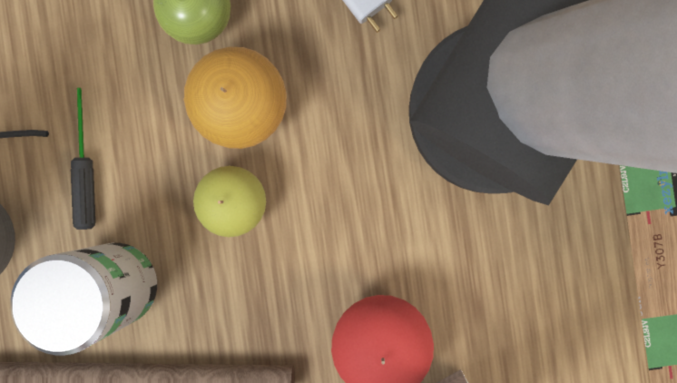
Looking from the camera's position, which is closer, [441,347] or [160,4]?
[160,4]

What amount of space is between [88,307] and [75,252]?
4.5 cm

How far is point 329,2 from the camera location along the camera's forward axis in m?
0.566

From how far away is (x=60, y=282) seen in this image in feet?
1.535

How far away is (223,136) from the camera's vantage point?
1.670ft

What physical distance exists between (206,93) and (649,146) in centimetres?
33.9

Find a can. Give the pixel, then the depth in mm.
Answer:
(82,296), 467 mm

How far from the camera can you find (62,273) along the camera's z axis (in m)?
0.468

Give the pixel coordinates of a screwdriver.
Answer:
(82, 181)

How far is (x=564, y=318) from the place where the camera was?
0.555 metres

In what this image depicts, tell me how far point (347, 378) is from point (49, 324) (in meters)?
0.225

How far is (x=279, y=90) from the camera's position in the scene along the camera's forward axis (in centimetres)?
51.4

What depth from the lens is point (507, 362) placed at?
1.831 feet

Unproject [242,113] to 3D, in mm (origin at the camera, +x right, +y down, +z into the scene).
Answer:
(-74, -60, 498)

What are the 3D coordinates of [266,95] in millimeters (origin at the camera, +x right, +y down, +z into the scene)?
(-56, -75, 503)

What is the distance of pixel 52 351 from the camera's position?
1.539ft

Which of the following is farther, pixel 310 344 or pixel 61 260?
pixel 310 344

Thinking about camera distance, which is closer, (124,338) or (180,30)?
(180,30)

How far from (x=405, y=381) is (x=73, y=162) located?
13.26 inches
